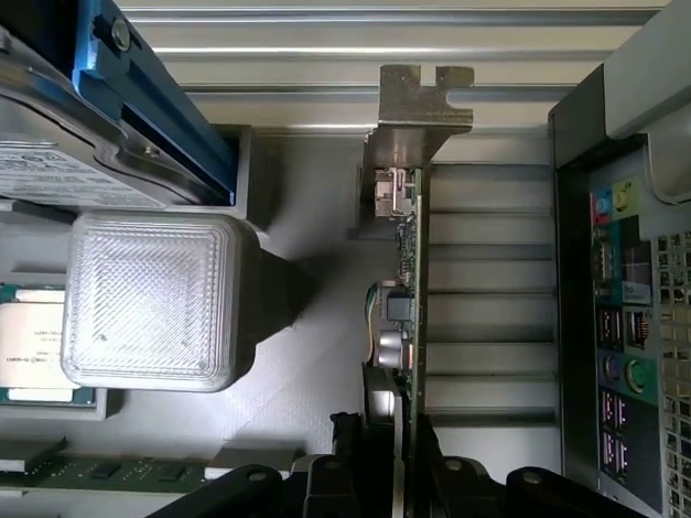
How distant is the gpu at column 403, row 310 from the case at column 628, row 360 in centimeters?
10.4 centimeters
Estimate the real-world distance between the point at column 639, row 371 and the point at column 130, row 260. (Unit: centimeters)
17.9 centimeters
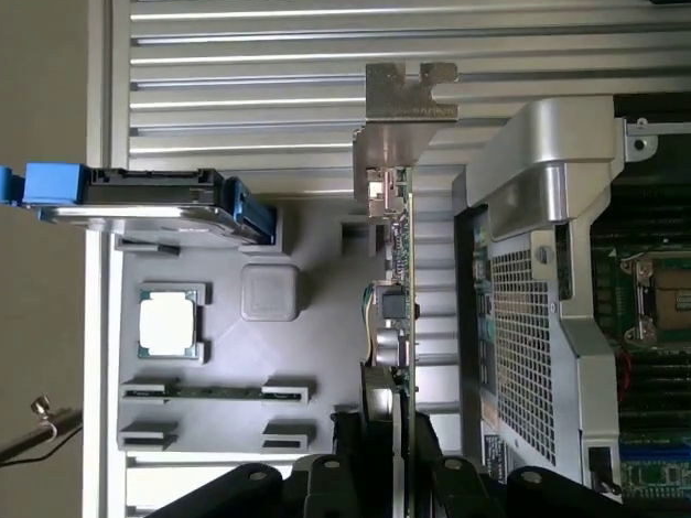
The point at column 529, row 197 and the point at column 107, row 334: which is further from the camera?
The point at column 107, row 334
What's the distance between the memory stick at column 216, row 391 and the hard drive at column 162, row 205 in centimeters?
18.4 centimeters
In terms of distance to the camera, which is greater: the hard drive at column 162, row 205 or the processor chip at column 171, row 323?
The processor chip
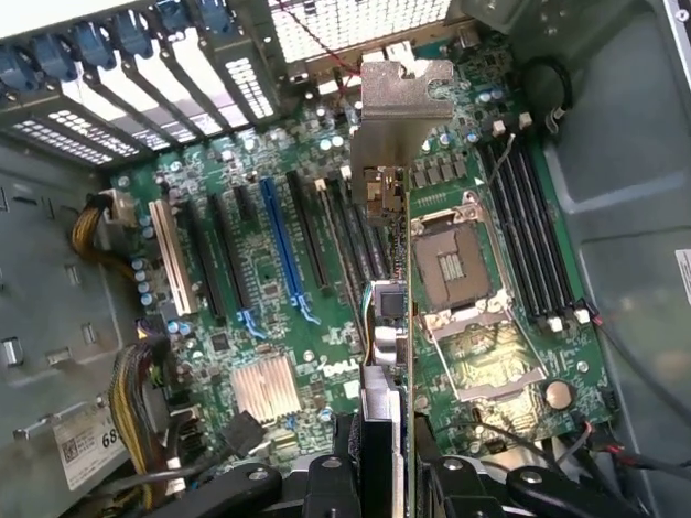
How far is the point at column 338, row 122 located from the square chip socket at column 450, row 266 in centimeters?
13.7 centimeters
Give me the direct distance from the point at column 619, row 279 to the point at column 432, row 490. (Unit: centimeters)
24.1 centimeters
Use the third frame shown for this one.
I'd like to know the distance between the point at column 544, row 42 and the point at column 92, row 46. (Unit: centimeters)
26.8 centimeters
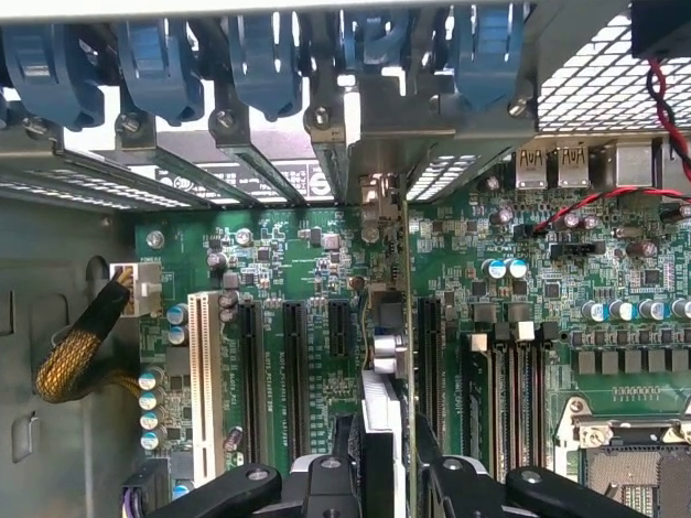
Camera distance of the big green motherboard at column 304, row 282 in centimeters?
20.3 centimeters
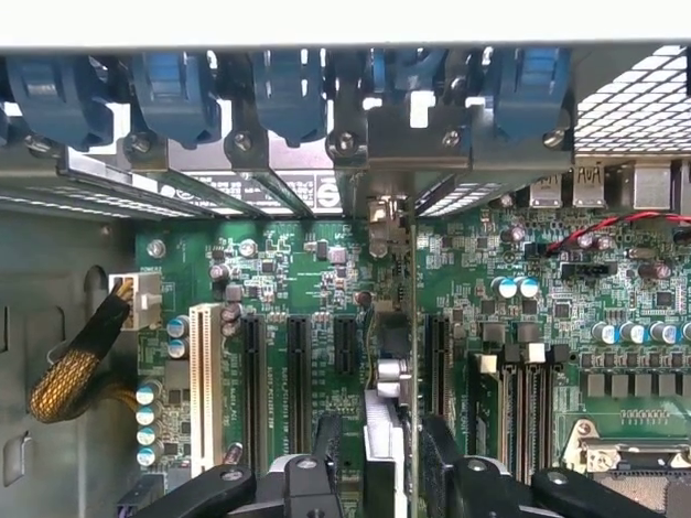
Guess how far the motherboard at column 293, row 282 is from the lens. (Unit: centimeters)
19.7 centimeters
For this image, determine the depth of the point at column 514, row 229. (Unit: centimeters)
18.3 centimeters
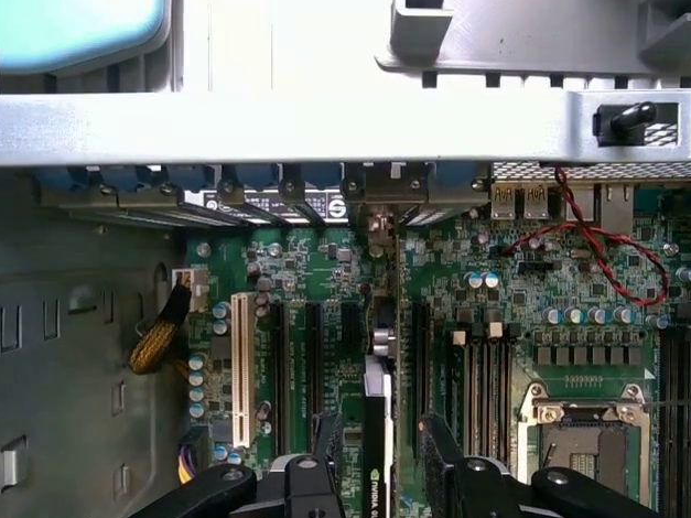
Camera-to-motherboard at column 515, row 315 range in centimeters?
25.1 centimeters
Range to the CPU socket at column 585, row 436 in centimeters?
24.8 centimeters
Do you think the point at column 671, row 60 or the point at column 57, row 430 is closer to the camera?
The point at column 57, row 430
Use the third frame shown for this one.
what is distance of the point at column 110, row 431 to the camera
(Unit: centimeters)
26.4 centimeters
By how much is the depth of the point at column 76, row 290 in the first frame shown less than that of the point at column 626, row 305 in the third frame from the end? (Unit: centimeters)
12.3 centimeters
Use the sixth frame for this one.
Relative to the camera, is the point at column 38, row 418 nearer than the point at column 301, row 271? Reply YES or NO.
YES
